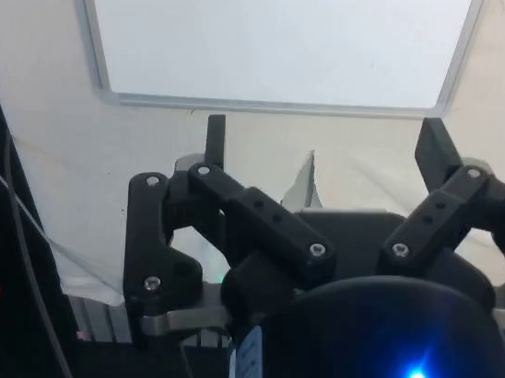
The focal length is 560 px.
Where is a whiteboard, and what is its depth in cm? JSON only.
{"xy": [280, 38], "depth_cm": 57.4}
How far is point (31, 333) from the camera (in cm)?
112.9
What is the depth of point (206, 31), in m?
0.570
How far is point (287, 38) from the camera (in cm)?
57.4
